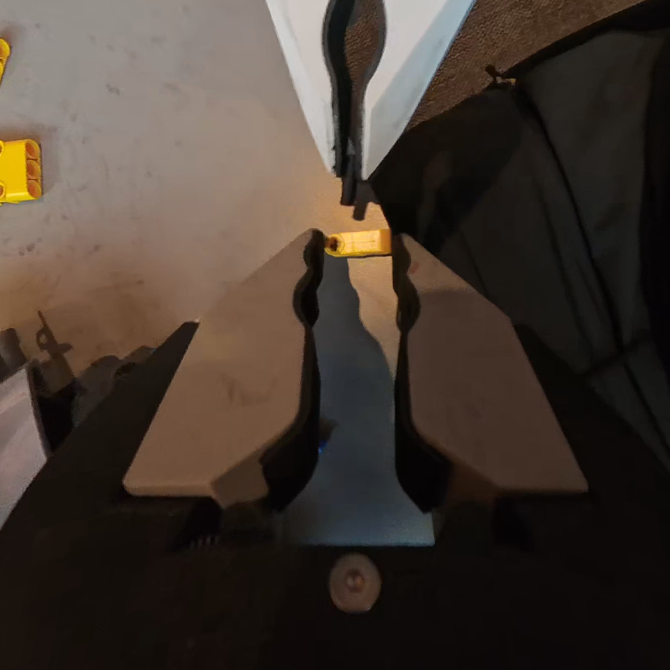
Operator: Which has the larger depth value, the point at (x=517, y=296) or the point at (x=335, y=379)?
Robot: The point at (x=517, y=296).
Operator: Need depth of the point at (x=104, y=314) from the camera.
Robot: 17.5 cm.
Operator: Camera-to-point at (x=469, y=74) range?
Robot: 74.5 cm.
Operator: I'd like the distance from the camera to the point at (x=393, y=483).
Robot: 16.1 cm.
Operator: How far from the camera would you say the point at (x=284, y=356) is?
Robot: 8.8 cm.
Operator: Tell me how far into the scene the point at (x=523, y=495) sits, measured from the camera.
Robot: 6.5 cm.
